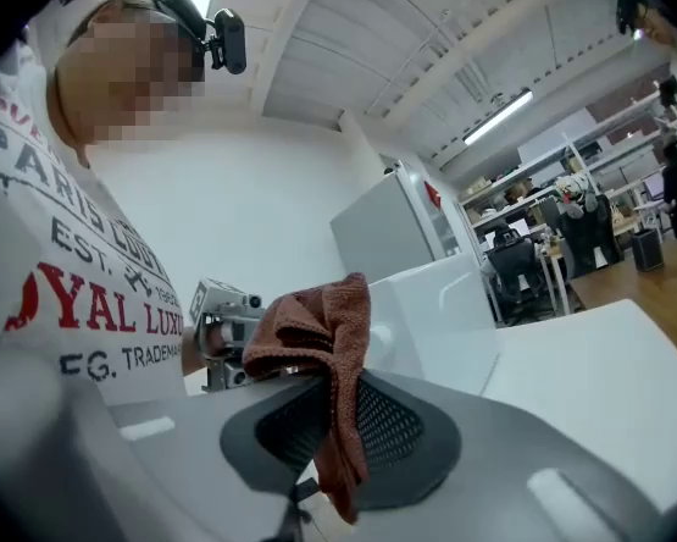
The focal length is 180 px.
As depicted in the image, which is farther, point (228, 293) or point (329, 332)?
point (228, 293)

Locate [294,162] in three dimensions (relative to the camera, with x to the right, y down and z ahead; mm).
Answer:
(-356, -860, 1346)

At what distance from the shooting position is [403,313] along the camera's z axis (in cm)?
19.2

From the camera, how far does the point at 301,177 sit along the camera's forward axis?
1332 mm

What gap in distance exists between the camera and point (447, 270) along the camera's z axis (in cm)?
26.8

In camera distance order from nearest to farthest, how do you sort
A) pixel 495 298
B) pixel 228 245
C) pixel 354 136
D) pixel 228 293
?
1. pixel 228 293
2. pixel 228 245
3. pixel 354 136
4. pixel 495 298

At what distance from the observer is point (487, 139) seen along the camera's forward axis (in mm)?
2302

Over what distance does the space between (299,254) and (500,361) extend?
1.061m

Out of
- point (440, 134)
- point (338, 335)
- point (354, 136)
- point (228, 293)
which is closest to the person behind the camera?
point (338, 335)

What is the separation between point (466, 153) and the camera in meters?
2.662

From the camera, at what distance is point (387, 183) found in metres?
0.824

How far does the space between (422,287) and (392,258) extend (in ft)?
2.174

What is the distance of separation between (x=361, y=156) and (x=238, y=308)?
1.866 meters

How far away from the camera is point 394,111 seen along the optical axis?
70.85 inches

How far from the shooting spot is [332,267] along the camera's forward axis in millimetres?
1199

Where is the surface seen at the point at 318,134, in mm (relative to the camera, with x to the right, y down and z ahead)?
(-209, -1363, 1619)

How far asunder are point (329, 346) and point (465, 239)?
308.5 cm

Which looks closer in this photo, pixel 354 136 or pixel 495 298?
pixel 354 136

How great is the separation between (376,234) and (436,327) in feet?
2.443

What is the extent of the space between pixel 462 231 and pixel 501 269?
1.186m

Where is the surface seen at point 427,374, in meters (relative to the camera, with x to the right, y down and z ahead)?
(0.103, 0.120, 0.183)

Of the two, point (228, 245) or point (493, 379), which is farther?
point (228, 245)

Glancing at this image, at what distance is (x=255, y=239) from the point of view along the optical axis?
101.8cm
